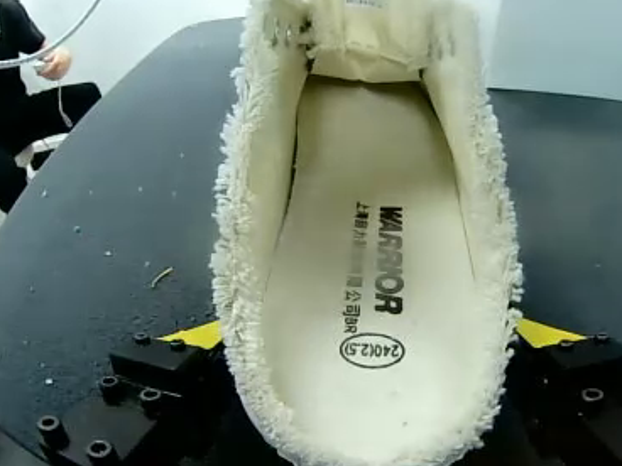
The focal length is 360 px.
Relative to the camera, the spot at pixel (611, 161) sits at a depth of 18.9 cm.
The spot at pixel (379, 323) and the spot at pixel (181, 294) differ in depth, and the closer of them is the spot at pixel (379, 323).
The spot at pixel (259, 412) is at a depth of 6.6 cm.
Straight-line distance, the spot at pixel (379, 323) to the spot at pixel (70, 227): 17.8 cm.
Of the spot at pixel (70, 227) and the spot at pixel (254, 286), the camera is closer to the spot at pixel (254, 286).
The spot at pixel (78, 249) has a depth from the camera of 16.1 cm.
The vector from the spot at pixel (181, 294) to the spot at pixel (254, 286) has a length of 6.8 cm.
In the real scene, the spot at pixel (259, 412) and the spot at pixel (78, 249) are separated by 14.9 cm, point to point.
